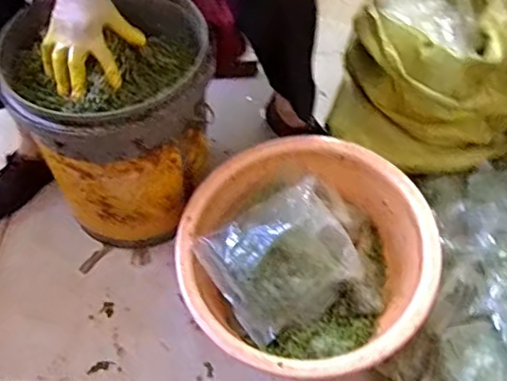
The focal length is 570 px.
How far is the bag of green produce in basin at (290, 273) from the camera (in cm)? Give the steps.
Edge pixels: (224, 300), (345, 225)
Actual size ~ 21.6 cm
Size in pixels = sqrt((345 - 224)**2 + (300 - 225)**2) = 142 px
Depth = focal length * actual size / size in pixels = 570 * 21.6 / 142 = 86.7 cm
